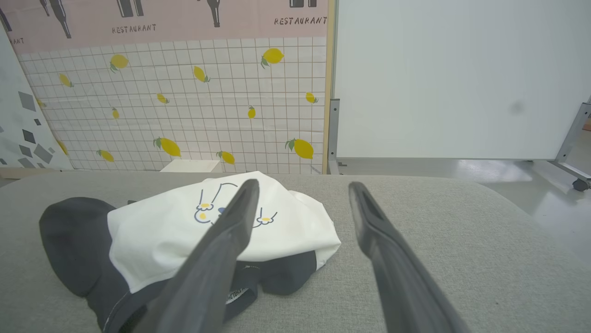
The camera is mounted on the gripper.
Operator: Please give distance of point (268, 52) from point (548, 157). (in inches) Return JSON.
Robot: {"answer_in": 51.3}
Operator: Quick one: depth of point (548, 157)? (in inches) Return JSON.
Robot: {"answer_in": 38.4}
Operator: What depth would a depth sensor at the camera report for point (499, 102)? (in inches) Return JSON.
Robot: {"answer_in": 35.1}
